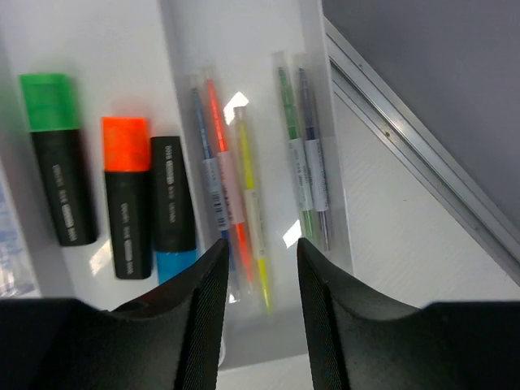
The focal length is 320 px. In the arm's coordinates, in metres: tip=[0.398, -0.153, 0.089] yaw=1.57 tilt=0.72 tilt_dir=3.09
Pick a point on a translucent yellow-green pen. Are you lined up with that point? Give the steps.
Translucent yellow-green pen: pixel (253, 210)
Spot straight below the gripper: (259, 209)
Offset right in the image ≈ -0.004 m
Offset up in the image ≈ -0.001 m
Image right, in the arm's axes = (cos(yaw), sin(yaw)) = (cos(1.57), sin(1.57)) = (0.001, 1.000)
Image up, in the arm's axes = (-sin(yaw), cos(yaw)) = (-1.000, 0.001)
Move = offset right × image right + offset up × image up = -0.004 × (0.001, 1.000) + (-0.001) × (-1.000, 0.001) = (0.001, -0.004) m
New position = tip + move = (0.398, -0.153) + (0.001, -0.004) = (0.399, -0.157) m
Length of the move = √(0.001² + (-0.004)²) = 0.004 m
Lined up (within 0.02 m)? 0.004 < 0.02, so yes
